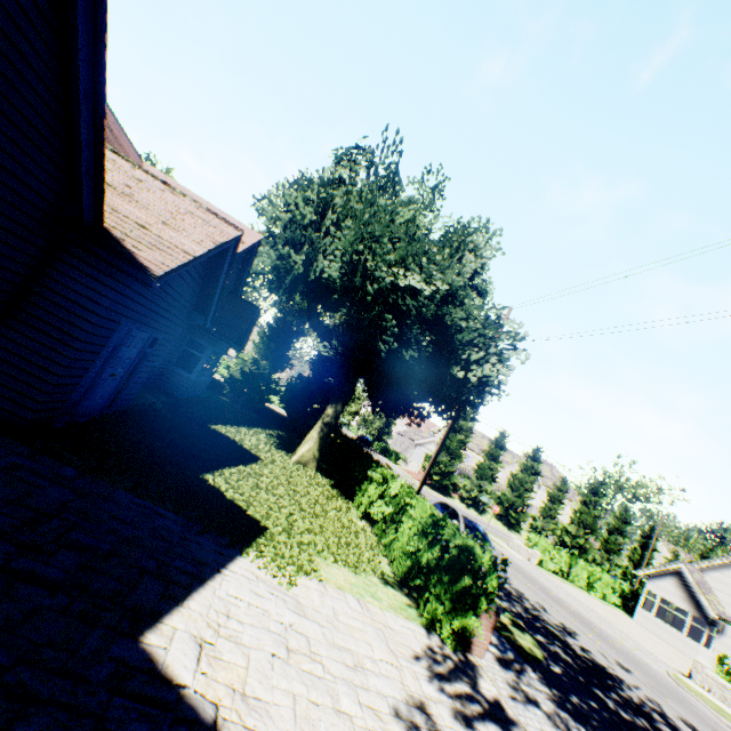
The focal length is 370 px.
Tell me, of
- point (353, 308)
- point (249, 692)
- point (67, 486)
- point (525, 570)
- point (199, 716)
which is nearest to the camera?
point (199, 716)

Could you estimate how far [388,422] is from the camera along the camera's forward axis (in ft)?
195

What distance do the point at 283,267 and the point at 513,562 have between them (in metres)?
21.1

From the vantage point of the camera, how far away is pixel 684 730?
9156 millimetres

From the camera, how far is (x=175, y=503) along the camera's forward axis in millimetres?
6234

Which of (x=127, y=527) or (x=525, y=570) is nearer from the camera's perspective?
(x=127, y=527)

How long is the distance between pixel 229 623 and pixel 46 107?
677 cm

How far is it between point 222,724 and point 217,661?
2.12ft

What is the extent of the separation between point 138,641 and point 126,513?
234 centimetres

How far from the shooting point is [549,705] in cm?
645

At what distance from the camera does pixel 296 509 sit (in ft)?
31.3

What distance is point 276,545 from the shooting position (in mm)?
6812

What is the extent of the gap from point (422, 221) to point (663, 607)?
33.9 metres

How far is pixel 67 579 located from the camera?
11.9 feet

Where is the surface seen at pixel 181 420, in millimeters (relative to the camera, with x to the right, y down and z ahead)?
(-5958, 1789, 11805)

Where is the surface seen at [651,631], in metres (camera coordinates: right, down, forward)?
(19.75, 18.33, 25.23)

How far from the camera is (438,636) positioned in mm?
6824

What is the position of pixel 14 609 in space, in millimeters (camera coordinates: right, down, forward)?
(-2932, 2035, 3051)

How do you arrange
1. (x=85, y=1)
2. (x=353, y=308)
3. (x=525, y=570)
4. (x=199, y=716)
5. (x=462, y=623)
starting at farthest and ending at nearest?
(x=525, y=570) > (x=353, y=308) > (x=462, y=623) > (x=85, y=1) > (x=199, y=716)

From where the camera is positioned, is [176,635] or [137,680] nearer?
[137,680]

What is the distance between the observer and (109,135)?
10.4 metres

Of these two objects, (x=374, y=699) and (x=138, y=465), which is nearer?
(x=374, y=699)

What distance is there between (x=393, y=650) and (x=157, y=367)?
505 inches
